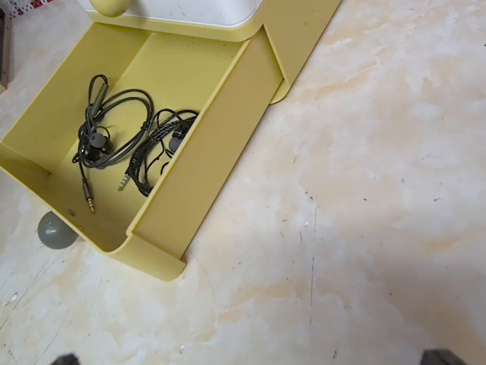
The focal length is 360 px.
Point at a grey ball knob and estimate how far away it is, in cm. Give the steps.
Location: (56, 234)
Endpoints: (40, 220), (68, 246)
Apparent size = √((68 - 40)² + (246 - 220)²) = 38 px
Real size ≈ 2.7 cm
Depth = focal length · real size / apparent size = 360 · 2.7 / 38 = 25.6 cm
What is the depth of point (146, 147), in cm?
31.1
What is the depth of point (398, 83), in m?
0.255
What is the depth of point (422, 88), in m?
0.246
